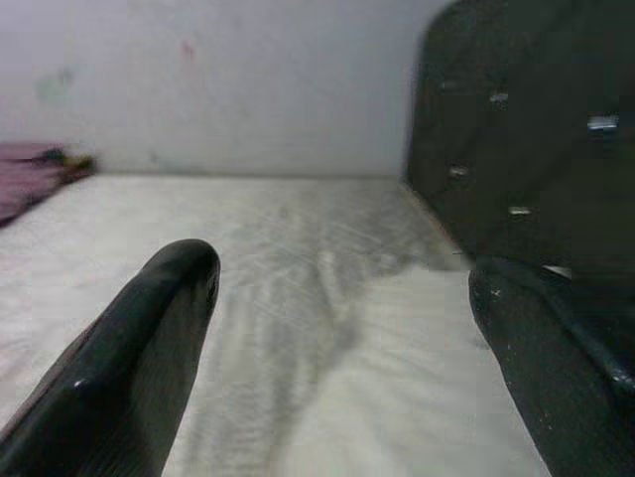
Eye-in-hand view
The spot at pixel x=277, y=419 has a depth from the camera of 52.0 cm.
The spot at pixel x=554, y=448 sits 7.2 cm from the camera.
Of the spot at pixel x=290, y=247 and the spot at pixel x=496, y=429, the camera is farther from the spot at pixel x=290, y=247.
